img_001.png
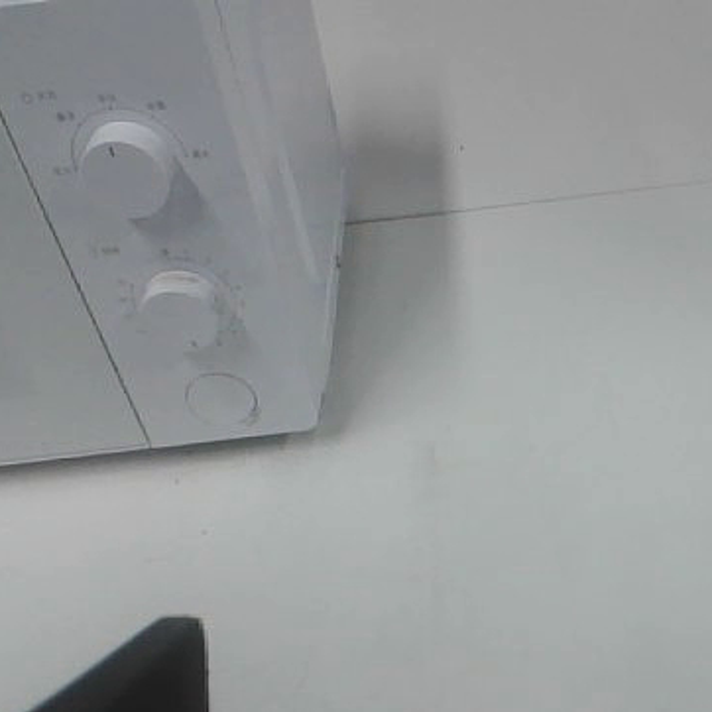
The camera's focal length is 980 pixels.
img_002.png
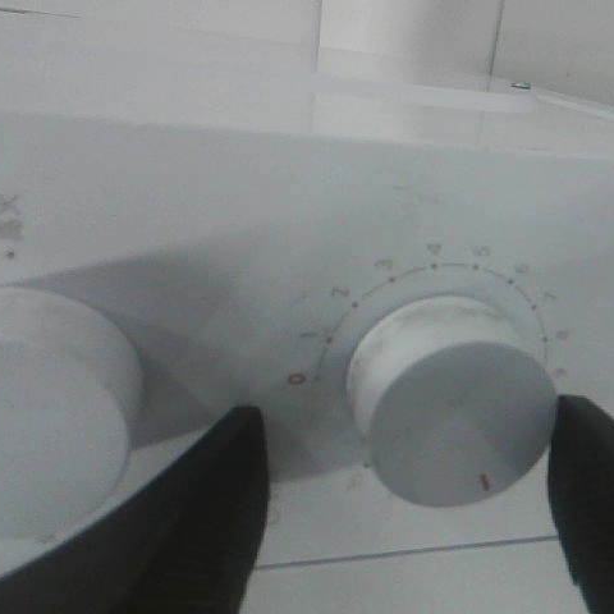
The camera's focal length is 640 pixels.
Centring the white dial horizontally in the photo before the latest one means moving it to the right.
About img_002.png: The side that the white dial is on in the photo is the right.
